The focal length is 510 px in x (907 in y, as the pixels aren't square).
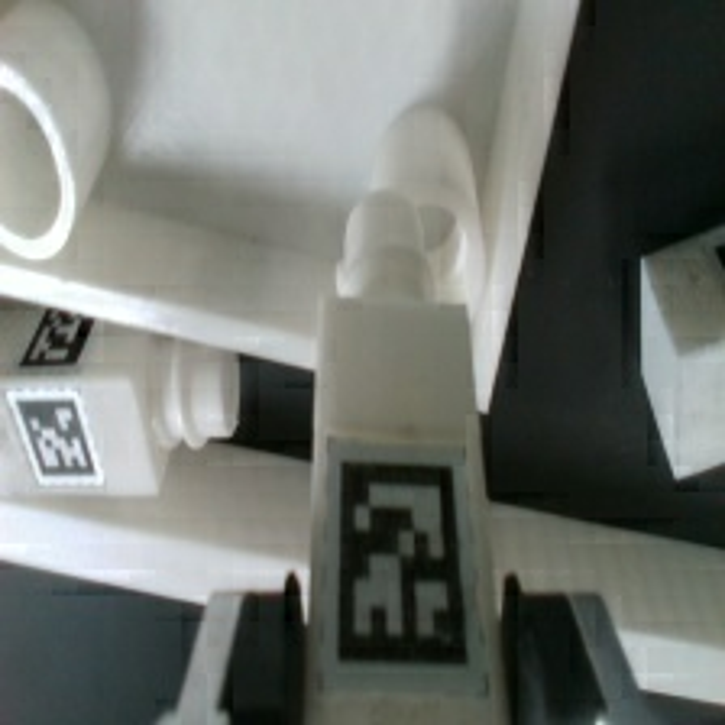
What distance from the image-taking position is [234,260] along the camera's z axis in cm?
16.7

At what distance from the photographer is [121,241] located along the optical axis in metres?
0.163

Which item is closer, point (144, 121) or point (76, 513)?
point (144, 121)

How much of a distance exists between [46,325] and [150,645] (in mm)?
127

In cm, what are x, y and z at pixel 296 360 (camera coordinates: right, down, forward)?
(-2.2, 0.1, 15.8)

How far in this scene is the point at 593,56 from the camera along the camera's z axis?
0.498 ft

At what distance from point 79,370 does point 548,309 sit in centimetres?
16.1

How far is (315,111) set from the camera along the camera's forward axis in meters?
0.157

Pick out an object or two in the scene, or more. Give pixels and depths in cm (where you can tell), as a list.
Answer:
- leg [406, 454]
- white panel [228, 260]: 16.7 cm

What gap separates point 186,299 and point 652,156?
0.148 metres

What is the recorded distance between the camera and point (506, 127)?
0.144 m

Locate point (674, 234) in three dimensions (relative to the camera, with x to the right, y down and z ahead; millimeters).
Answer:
(103, -23, 172)

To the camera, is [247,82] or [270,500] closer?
[247,82]

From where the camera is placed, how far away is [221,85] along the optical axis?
155mm

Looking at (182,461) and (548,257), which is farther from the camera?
(182,461)

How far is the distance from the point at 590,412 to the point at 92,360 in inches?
7.16

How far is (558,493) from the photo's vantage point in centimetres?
21.7

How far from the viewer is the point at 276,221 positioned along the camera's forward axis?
170mm
